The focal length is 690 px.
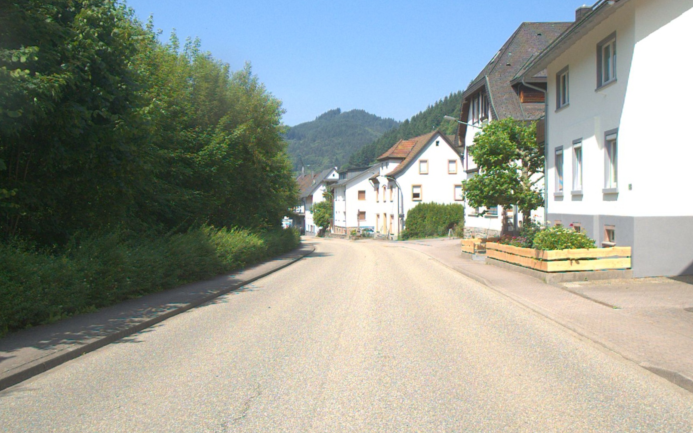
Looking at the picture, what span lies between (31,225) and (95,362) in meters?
8.09

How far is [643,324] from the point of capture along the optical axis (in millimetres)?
11313

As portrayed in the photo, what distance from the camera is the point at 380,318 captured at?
39.5 feet

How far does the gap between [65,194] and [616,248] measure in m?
14.2

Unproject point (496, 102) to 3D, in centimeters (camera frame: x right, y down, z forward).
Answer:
(824, -595, 3834)

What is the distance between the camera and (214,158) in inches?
1200

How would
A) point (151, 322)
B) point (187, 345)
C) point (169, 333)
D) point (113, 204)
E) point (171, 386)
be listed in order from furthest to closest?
point (113, 204) > point (151, 322) > point (169, 333) > point (187, 345) > point (171, 386)

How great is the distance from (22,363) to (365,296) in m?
8.86

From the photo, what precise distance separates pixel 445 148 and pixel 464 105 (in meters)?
34.2

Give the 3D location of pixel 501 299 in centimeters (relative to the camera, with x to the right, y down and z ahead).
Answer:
(348, 177, 1560)

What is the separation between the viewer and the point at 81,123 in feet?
46.4

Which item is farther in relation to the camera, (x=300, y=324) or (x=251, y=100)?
(x=251, y=100)

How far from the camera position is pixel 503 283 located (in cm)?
1922

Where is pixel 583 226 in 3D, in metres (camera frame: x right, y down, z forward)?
(7.87, 0.33, 23.10)

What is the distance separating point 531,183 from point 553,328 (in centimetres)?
2315

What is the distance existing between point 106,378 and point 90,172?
385 inches

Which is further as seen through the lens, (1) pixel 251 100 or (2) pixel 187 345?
(1) pixel 251 100

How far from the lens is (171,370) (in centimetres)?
812

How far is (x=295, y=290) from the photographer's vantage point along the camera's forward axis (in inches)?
723

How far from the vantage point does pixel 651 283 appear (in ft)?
56.6

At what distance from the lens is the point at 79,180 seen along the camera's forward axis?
1746 cm

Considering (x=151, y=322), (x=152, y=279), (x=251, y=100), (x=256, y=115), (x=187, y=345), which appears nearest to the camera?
(x=187, y=345)
